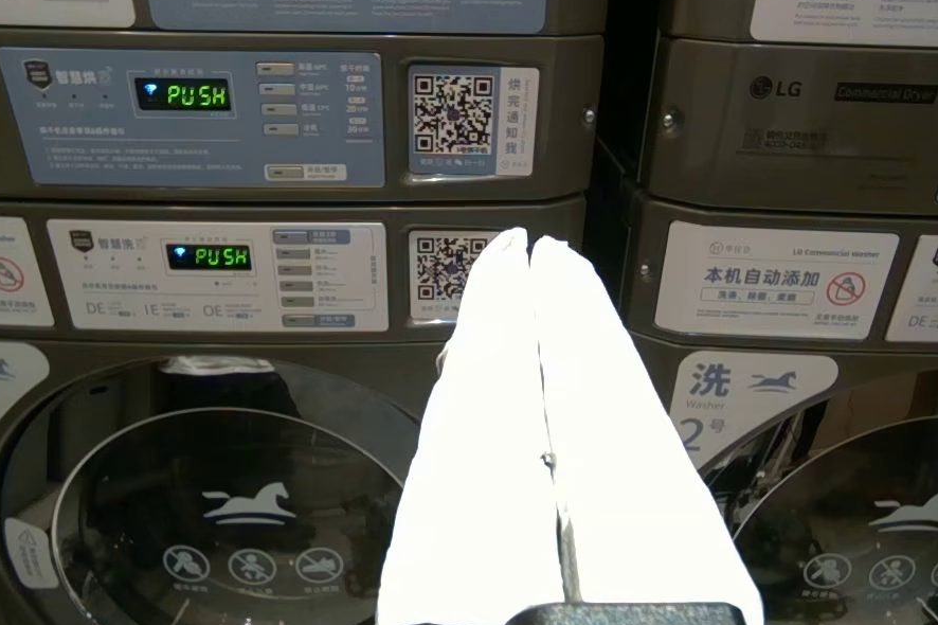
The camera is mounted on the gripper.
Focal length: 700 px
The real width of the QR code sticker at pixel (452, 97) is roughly 0.06 m.
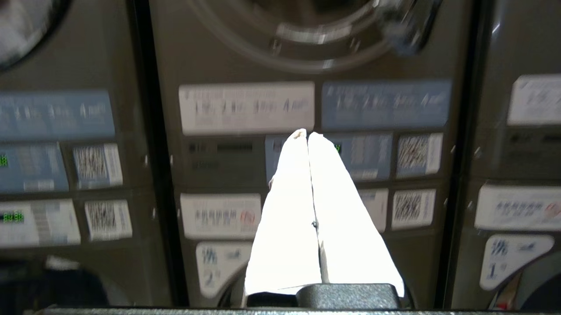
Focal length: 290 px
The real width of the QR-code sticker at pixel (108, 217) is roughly 0.10 m.
